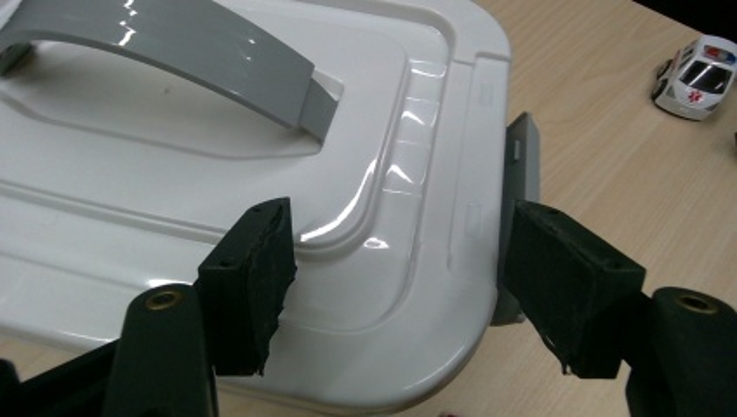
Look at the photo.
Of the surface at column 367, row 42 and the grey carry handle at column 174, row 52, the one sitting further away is the surface at column 367, row 42.
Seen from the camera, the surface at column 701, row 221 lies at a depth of 263 mm.
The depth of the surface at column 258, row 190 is 132 mm.
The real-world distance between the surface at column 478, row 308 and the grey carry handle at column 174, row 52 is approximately 124 mm.
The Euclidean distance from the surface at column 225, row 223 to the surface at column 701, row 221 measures 315 mm.
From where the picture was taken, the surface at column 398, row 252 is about 121 mm away.
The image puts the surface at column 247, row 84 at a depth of 125 mm.
